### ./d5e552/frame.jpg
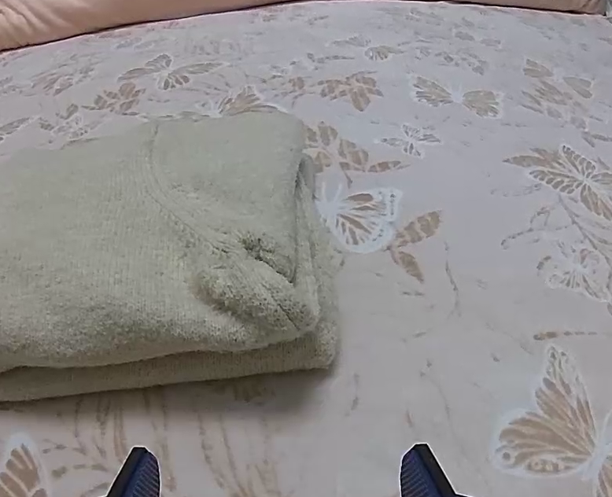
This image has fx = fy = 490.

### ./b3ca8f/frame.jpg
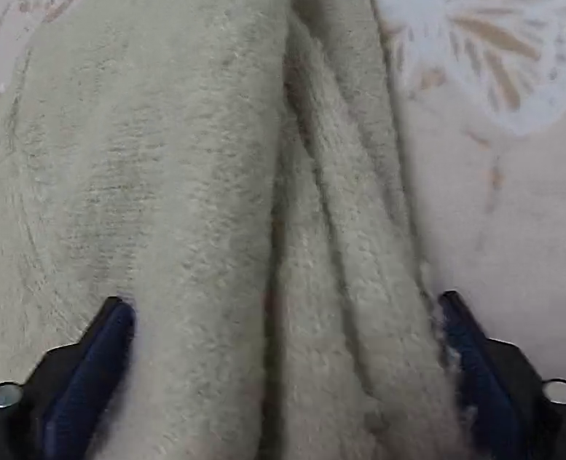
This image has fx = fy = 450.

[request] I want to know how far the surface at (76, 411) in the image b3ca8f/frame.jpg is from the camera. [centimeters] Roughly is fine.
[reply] 8 centimeters
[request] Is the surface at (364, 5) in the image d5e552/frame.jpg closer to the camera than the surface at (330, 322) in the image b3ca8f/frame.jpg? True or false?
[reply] false
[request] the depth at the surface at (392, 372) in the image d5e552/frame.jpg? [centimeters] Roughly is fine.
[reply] 26 centimeters
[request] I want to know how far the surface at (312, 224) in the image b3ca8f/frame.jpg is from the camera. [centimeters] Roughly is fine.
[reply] 11 centimeters
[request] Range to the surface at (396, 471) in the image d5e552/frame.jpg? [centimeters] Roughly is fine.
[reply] 22 centimeters
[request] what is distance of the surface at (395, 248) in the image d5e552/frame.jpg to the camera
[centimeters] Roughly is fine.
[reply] 34 centimeters
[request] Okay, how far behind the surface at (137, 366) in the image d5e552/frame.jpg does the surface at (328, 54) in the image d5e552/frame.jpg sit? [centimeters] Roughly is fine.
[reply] 44 centimeters
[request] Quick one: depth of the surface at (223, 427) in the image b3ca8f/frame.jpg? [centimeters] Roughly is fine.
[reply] 8 centimeters
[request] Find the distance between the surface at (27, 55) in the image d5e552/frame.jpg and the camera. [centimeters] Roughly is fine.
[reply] 81 centimeters
